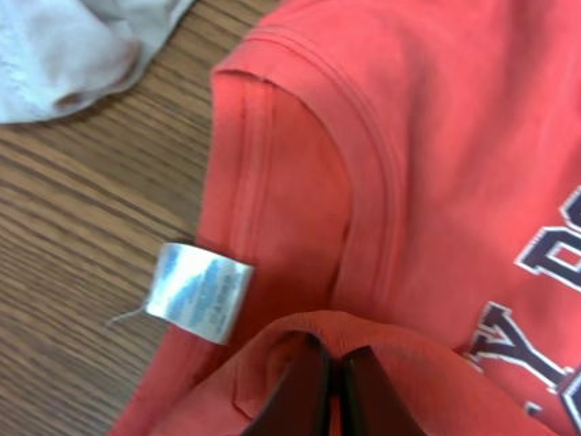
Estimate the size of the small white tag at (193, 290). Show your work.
Physical size ≈ 3.6 cm
Edge pixels: (154, 277), (239, 306)
Apparent size = √((239 − 154)² + (306 − 277)²) = 90 px
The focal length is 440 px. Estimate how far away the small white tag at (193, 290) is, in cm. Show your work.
Depth = focal length × physical size ÷ apparent size = 440 × 3.6 ÷ 90 = 17.6 cm
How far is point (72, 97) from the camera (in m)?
0.147
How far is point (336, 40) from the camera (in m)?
0.172
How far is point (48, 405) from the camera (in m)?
0.177
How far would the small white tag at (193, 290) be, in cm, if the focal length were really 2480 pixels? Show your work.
Depth = focal length × physical size ÷ apparent size = 2480 × 3.6 ÷ 90 = 99.2 cm
